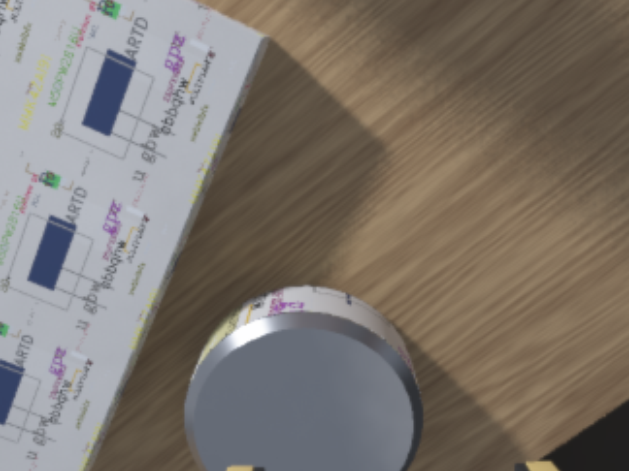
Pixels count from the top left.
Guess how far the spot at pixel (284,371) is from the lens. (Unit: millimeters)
234 mm
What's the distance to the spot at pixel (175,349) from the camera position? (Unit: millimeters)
271 mm
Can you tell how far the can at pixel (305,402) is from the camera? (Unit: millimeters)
237 mm
